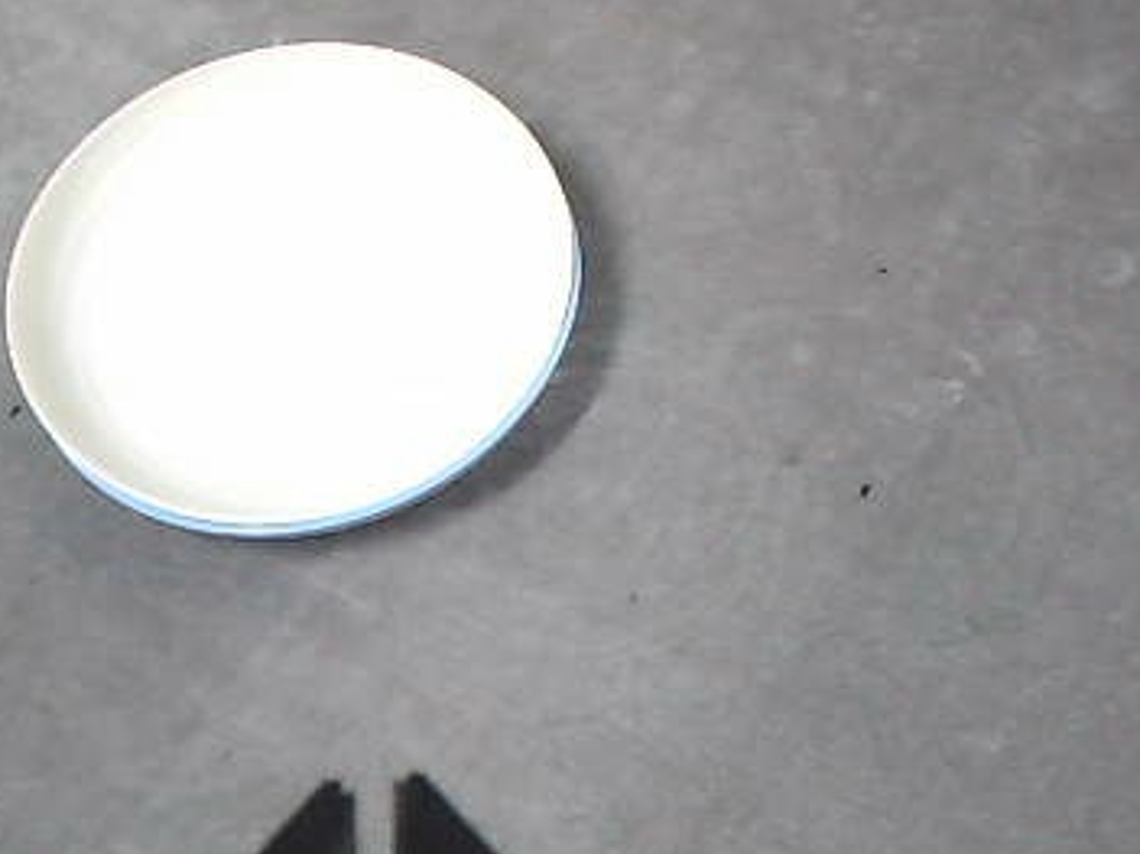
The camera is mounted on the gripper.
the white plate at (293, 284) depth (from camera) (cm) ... 53.7
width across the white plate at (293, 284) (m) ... 0.199
